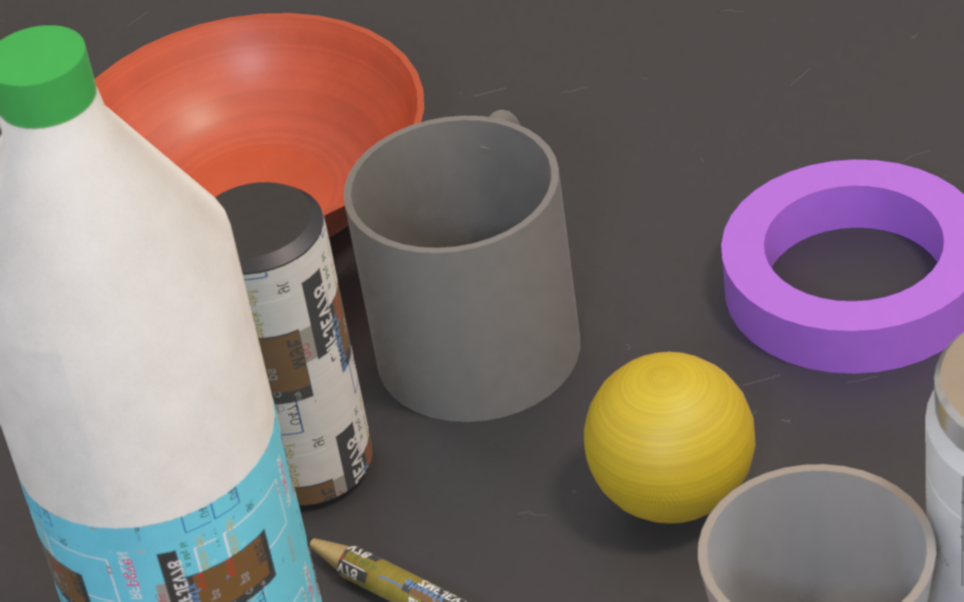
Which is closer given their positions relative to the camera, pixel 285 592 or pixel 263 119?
pixel 285 592

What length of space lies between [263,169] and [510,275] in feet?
0.735

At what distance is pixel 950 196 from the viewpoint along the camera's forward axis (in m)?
1.088

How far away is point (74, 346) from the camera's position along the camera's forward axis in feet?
2.493

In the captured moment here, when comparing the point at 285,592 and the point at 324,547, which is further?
the point at 324,547

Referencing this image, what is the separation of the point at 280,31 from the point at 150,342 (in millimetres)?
469

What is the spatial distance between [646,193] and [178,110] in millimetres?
232

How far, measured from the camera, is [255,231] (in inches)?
37.43

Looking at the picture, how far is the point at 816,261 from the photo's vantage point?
3.618ft

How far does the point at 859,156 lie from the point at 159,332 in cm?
48.0

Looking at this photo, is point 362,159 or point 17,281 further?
point 362,159

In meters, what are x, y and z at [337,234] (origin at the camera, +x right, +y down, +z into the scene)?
(-0.066, -0.031, 1.156)

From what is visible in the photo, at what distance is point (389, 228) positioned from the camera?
1.074 meters

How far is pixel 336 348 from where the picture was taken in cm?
98.3

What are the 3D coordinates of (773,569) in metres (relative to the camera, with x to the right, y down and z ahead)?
(0.104, 0.096, 0.899)

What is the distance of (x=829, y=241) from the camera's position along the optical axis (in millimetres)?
1111

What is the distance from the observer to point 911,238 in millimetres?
1105
